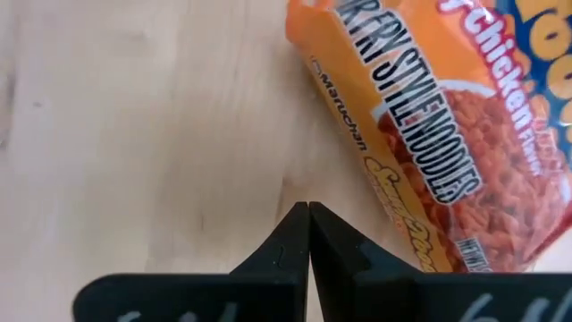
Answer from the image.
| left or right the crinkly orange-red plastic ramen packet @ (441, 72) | right |
